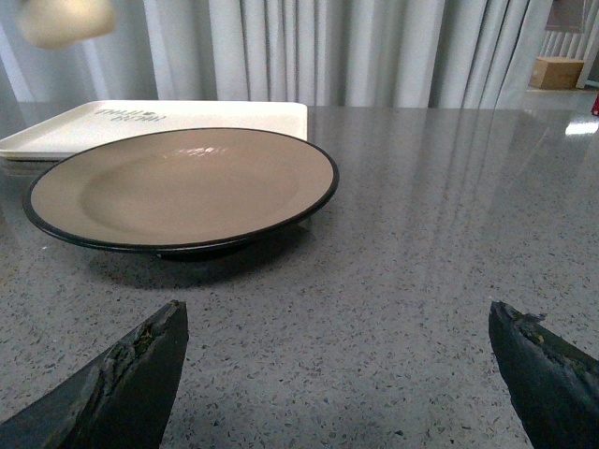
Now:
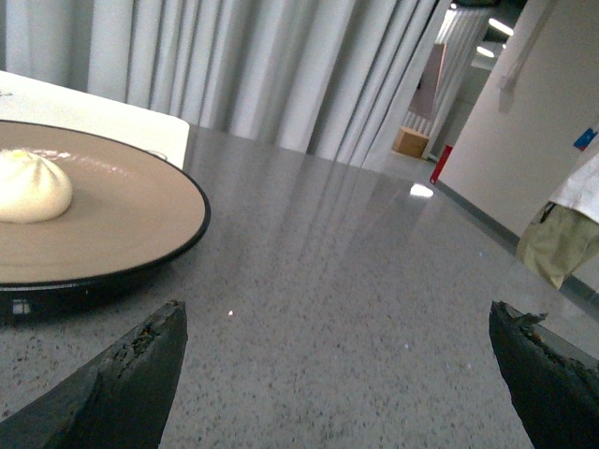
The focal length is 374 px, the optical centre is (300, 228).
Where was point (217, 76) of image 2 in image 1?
[325, 52]
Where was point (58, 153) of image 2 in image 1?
[205, 149]
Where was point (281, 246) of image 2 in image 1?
[414, 199]
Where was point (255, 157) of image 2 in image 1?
[374, 123]
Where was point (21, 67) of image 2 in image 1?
[167, 94]
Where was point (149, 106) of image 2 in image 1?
[269, 97]
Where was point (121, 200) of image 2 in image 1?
[259, 178]
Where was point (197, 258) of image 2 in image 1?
[333, 220]
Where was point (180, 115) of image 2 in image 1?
[297, 98]
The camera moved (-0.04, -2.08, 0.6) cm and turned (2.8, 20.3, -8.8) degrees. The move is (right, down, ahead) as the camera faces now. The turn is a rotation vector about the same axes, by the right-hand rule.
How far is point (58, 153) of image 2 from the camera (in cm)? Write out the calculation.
Same point in image 1: (205, 149)
Lens distortion: small
With the camera's turn undone = (205, 149) rotated by (-2.8, -20.3, 8.8) degrees = (60, 130)
Disparity in y = 130 - 153 = -23 px
Pixels from centre = 130 - 228 = -98 px
Depth = (focal length · move down - pixels from centre · move ahead) / disparity = (374 · (-2.08) - (-98) · 0.6) / (-23) = (-777.92 - (-58.8)) / (-23) = -719.12 / (-23) = 31.3 cm
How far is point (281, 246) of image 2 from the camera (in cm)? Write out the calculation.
Same point in image 1: (414, 199)
Lens distortion: small
With the camera's turn undone = (414, 199) rotated by (-2.8, -20.3, 8.8) degrees = (280, 225)
Disparity in y = 225 - 246 = -21 px
Pixels from centre = 225 - 228 = -3 px
Depth = (focal length · move down - pixels from centre · move ahead) / disparity = (374 · (-2.08) - (-3) · 0.6) / (-21) = (-777.92 - (-1.8)) / (-21) = -776.12 / (-21) = 37.0 cm
